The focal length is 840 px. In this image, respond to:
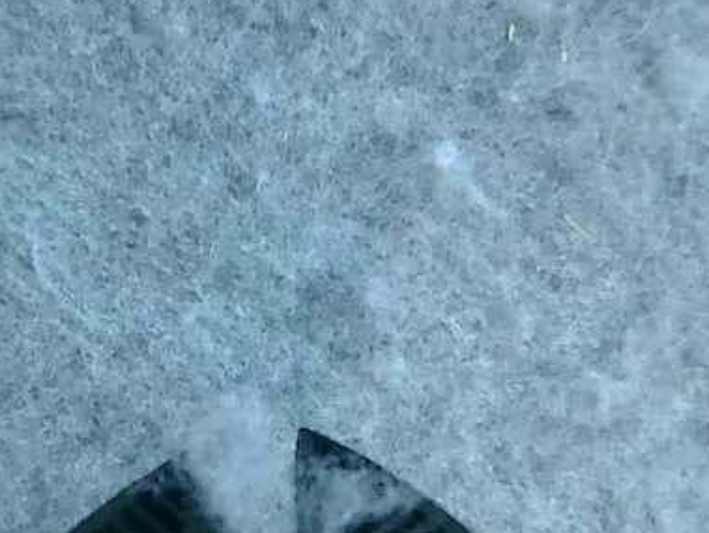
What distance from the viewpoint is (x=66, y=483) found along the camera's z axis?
0.131m

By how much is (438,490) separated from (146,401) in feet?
0.161

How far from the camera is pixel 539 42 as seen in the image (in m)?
0.131

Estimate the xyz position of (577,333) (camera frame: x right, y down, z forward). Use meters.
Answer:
(0.035, 0.011, 0.135)

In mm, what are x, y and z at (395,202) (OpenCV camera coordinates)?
(6, -10, 132)

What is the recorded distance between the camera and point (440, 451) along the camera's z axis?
0.135m

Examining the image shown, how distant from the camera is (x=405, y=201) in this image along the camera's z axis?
13.2 cm

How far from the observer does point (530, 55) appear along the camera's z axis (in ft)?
0.431

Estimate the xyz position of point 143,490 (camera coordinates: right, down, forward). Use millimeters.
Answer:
(-29, 31, 113)

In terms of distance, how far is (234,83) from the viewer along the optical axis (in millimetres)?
129

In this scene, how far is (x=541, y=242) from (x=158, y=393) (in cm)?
6.4

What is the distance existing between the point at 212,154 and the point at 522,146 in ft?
0.154

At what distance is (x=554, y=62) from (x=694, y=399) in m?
0.057

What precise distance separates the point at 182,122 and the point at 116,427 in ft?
0.161

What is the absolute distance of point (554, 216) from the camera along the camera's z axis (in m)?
0.134

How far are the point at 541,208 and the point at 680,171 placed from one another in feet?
0.070

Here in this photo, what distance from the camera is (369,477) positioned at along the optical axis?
11.1 cm

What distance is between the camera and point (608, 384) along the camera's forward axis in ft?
0.448
